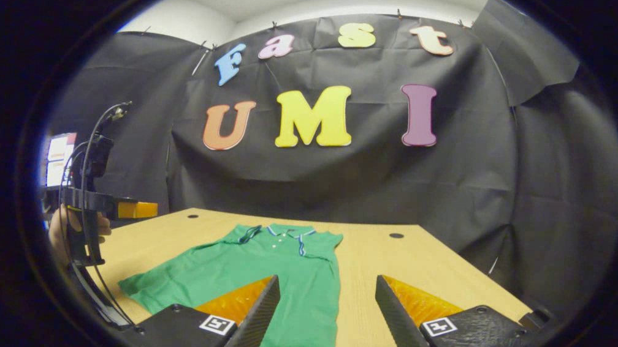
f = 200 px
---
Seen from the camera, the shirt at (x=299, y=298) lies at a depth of 29.1 cm.
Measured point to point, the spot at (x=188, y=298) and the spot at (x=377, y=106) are 91.1 cm apart.
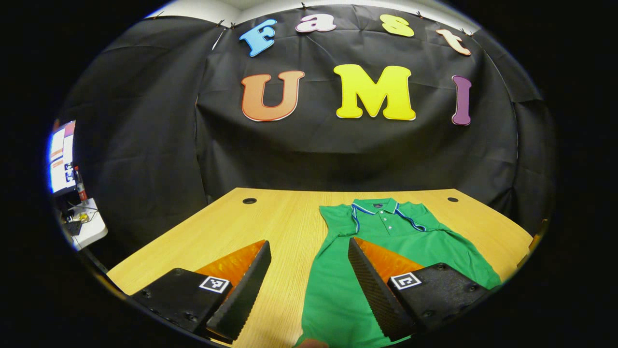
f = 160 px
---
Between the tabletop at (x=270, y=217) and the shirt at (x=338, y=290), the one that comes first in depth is the shirt.
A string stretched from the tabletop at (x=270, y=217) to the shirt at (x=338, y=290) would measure 29.2 cm.
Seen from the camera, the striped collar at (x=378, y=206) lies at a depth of 44.9 cm.
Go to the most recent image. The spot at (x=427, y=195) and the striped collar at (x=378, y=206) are 29.5 cm apart.
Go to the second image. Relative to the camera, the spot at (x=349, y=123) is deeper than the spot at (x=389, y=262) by 46.4 cm.
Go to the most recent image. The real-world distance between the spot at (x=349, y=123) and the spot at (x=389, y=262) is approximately 56.4 cm.
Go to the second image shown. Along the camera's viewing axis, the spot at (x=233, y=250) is 26.8 cm out.
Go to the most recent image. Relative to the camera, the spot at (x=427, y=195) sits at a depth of 51.5 cm.
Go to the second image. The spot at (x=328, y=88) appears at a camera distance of 52.3 cm.
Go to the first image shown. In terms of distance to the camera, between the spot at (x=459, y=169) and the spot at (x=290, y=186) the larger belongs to the spot at (x=290, y=186).
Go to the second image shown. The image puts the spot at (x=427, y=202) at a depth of 45.5 cm.
